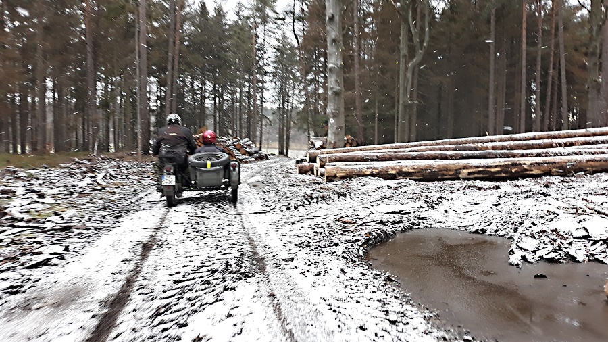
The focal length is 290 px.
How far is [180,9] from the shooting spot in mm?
21531

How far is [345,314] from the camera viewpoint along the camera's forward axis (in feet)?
6.46

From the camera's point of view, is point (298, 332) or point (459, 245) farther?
point (459, 245)

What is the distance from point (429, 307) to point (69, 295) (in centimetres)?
272

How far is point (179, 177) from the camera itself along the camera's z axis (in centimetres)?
629

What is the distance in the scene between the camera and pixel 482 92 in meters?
29.8

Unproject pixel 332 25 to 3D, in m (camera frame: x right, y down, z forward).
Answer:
(1.16, -5.89, 11.78)

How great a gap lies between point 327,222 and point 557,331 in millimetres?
2836

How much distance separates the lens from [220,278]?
2.55 meters

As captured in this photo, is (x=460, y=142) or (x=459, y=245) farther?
(x=460, y=142)

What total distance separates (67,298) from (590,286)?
401cm

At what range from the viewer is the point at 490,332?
1.76 metres

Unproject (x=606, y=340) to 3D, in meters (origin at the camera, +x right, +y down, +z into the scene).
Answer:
(1.69, 0.95, 1.63)

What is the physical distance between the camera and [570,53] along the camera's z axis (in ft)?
77.6

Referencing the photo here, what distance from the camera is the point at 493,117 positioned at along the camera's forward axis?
70.8ft

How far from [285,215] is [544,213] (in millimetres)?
3617

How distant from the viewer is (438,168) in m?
7.25

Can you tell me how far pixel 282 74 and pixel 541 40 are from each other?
26255 millimetres

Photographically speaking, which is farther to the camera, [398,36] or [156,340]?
[398,36]

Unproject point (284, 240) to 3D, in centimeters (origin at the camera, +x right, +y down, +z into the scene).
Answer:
(-24, 86, 362)

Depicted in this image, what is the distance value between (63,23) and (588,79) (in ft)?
110

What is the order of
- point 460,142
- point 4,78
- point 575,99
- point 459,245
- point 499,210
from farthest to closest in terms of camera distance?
point 575,99 → point 4,78 → point 460,142 → point 499,210 → point 459,245

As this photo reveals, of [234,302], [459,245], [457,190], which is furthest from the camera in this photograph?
[457,190]
